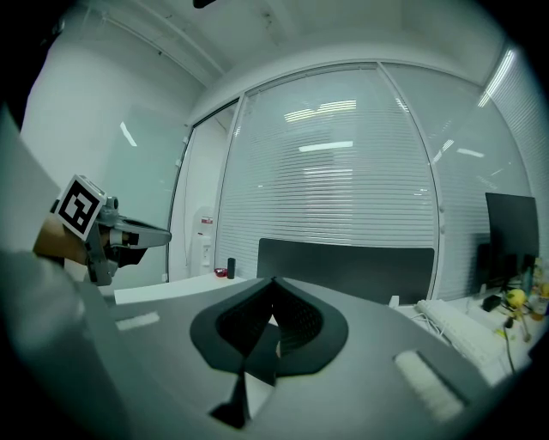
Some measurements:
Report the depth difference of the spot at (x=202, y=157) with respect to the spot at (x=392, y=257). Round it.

~153 cm

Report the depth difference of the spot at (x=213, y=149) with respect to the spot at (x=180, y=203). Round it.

~44 cm

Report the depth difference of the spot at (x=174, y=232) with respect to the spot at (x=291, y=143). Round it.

~86 cm

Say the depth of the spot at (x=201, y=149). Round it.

~187 cm

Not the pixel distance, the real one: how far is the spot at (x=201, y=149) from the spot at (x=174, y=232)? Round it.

~138 cm

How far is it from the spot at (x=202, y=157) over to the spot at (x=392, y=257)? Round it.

~252 cm

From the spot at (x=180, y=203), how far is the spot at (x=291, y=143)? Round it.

~175 cm

